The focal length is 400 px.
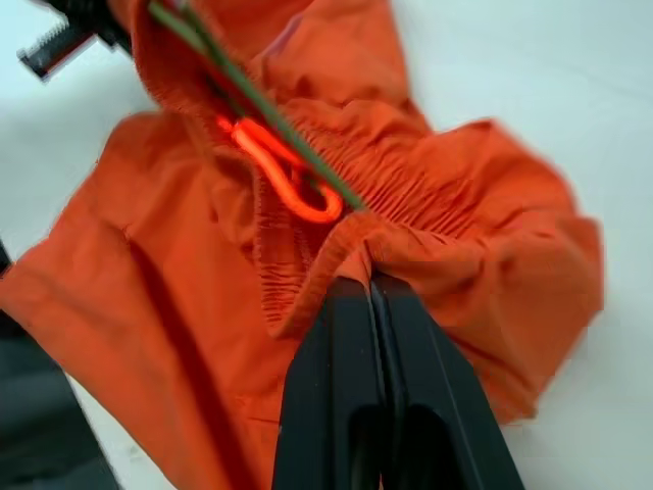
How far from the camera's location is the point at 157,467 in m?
0.163

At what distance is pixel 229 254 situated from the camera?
7.73 inches

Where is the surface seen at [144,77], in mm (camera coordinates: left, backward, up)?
(81, -184, 77)

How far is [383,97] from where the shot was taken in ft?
0.776

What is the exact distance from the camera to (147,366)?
0.171 meters

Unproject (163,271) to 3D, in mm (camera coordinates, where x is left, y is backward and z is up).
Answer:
(77, -198, -13)

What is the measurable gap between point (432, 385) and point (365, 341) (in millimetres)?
12

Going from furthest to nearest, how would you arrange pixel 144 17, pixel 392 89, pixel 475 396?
pixel 392 89, pixel 144 17, pixel 475 396

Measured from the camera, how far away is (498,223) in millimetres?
141

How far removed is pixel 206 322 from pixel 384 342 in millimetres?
126

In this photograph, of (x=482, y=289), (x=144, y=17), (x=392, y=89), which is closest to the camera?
(x=482, y=289)

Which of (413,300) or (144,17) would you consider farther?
(144,17)

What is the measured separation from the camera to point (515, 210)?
14.1 centimetres

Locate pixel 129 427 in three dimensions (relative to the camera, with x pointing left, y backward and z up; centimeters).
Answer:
(7.9, -16.4, -7.5)

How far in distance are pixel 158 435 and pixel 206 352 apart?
0.120ft

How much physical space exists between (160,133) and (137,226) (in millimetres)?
78

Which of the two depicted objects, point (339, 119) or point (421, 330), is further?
point (339, 119)

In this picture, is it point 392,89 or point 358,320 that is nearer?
point 358,320

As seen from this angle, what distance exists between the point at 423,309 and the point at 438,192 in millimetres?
97

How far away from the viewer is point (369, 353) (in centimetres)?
6.5

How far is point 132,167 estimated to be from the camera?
250 millimetres

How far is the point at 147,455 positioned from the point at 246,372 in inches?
2.11

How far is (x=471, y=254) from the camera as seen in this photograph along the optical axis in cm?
10.2
